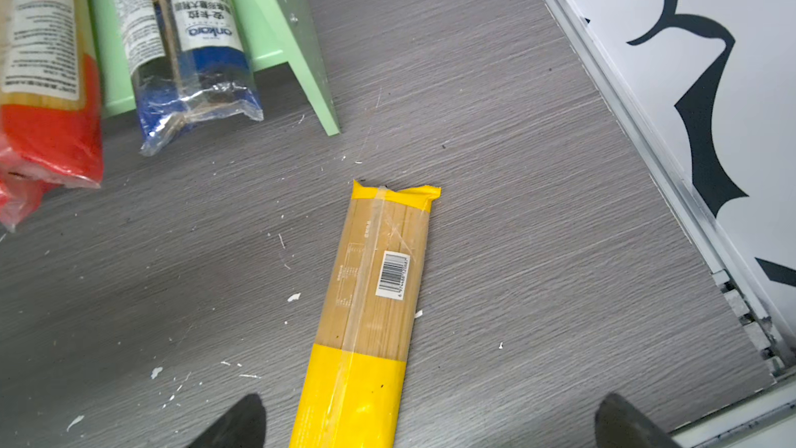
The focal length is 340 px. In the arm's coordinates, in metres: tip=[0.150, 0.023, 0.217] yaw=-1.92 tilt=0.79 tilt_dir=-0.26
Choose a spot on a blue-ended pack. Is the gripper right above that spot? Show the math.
Blue-ended pack: at (180, 34)
Spot straight below the gripper: (452, 357)
Gap right in the image: about -0.178 m
Gap up in the image: about 0.202 m
Image right, in the arm's axes = (cos(yaw), sin(yaw)) = (cos(-1.92), sin(-1.92)) = (-0.342, -0.940)
Image up, in the arm's axes = (-sin(yaw), cos(yaw)) = (0.940, -0.342)
Move = gap right * image right + gap up * image up = -0.178 * (-0.342, -0.940) + 0.202 * (0.940, -0.342) = (0.251, 0.098) m
Target = tip + move = (0.150, 0.023) + (0.251, 0.098) = (0.401, 0.121) m
Length of the move = sqrt(0.251^2 + 0.098^2) = 0.269 m
Lined up (within 0.02 m)? 0.269 >= 0.02, so no
